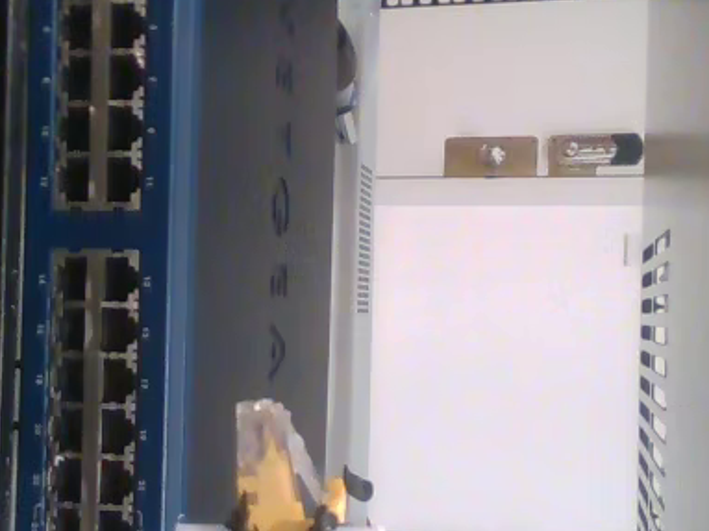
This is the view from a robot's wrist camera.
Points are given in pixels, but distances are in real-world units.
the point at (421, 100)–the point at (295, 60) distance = 0.630 meters
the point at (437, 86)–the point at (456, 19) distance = 0.060 meters
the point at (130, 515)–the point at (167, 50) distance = 0.126 meters
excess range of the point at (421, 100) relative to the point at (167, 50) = 0.749 meters
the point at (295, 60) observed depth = 0.434 meters
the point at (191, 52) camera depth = 0.315 meters
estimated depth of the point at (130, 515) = 0.300 meters
